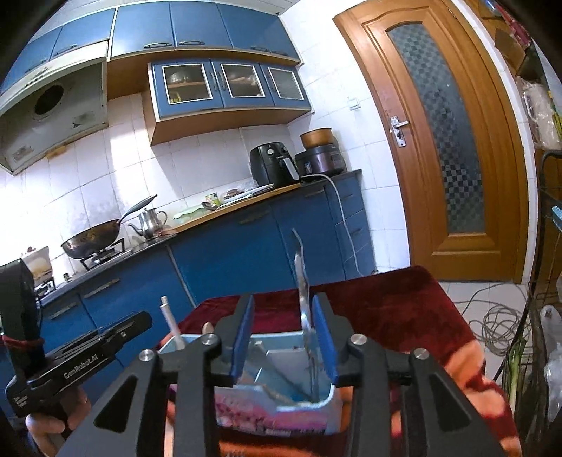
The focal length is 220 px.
[INFO] estimated 3D distance, the surface at (397,227) to the surface at (164,201): 57.8 inches
[INFO] estimated 3D distance, the metal spoon @ (303,302) to the surface at (304,216): 35.3 inches
[INFO] estimated 3D distance, the surface at (321,174) to the surface at (286,93): 25.9 inches
